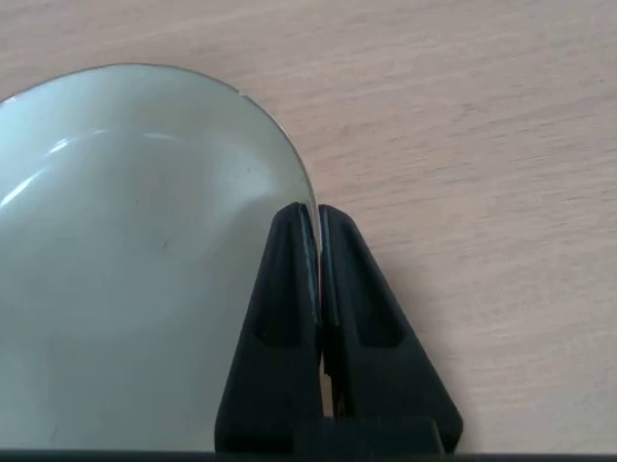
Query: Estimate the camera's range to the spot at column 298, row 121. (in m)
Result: approximately 0.15 metres
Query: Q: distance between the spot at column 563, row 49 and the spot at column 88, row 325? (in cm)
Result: approximately 19 centimetres
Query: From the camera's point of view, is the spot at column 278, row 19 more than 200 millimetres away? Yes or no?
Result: no
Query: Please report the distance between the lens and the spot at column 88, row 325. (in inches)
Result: approximately 5 inches
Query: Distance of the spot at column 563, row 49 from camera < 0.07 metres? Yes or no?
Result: no
